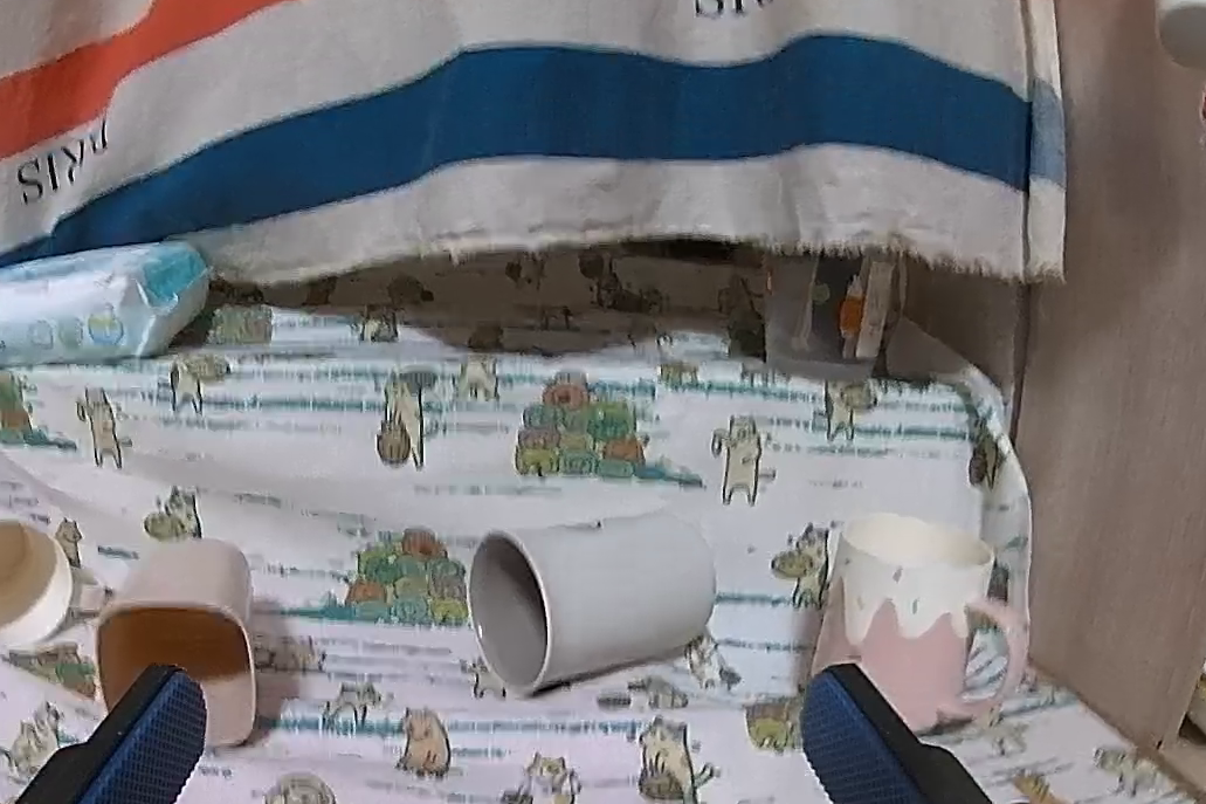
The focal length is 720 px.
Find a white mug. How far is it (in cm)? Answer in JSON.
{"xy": [560, 603], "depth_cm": 32.0}
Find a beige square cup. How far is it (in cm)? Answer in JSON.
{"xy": [184, 603], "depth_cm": 28.0}
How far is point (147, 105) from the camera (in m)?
0.42
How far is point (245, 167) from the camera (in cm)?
42.2
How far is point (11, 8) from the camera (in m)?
0.35
